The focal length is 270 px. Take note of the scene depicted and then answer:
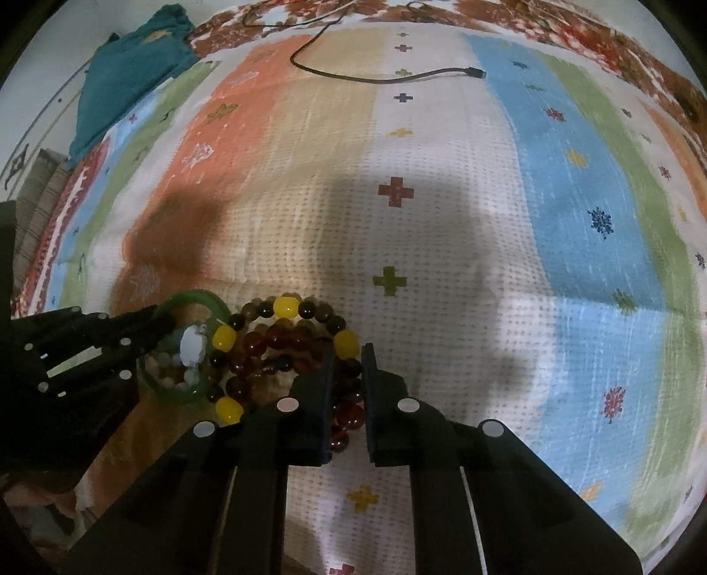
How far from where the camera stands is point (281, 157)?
0.180m

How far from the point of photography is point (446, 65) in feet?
0.640

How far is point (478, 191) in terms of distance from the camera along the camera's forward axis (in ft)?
0.465

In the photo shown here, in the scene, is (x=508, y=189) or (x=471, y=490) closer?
(x=471, y=490)

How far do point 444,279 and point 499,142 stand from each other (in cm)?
11.8

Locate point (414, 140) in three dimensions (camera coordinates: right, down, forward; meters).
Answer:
(0.042, -0.101, 0.162)

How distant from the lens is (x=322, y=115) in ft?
0.620

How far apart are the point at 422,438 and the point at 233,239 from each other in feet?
0.506

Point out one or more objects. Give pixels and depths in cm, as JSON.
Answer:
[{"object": "striped blanket", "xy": [441, 247], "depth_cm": 13.2}, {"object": "red beads", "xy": [349, 416], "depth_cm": 11.0}]

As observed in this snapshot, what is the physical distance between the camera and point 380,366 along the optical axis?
124 mm

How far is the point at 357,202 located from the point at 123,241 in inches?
8.54

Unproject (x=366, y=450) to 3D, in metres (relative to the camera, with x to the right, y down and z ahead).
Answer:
(0.007, 0.076, 0.113)

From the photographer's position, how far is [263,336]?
0.132 metres

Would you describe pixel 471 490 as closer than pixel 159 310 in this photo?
Yes

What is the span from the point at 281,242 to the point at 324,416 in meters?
0.107

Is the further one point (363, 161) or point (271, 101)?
point (271, 101)

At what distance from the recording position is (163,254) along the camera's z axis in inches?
6.66

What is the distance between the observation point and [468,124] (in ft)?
0.529
